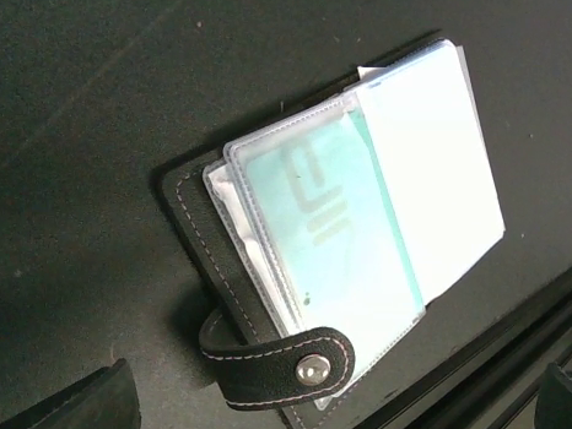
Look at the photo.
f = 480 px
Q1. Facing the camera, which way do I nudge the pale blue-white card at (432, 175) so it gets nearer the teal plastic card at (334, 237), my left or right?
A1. right

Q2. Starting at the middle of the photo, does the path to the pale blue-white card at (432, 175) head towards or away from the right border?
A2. towards

